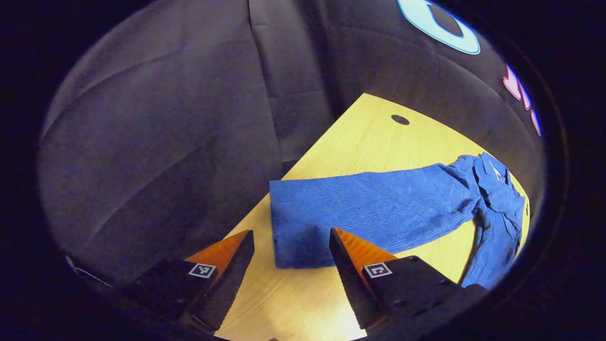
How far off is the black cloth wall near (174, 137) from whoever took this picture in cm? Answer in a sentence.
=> I'd estimate 37.7 centimeters.
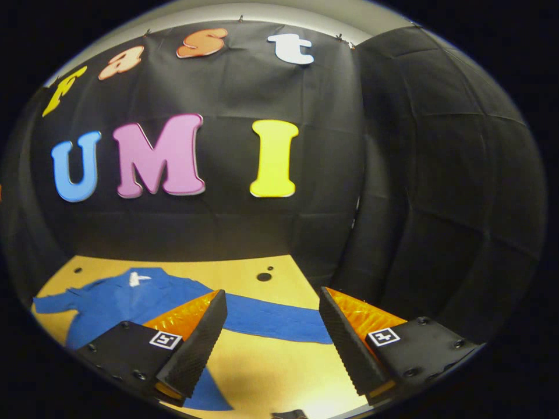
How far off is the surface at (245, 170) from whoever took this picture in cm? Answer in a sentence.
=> I'd estimate 61.4 centimeters.
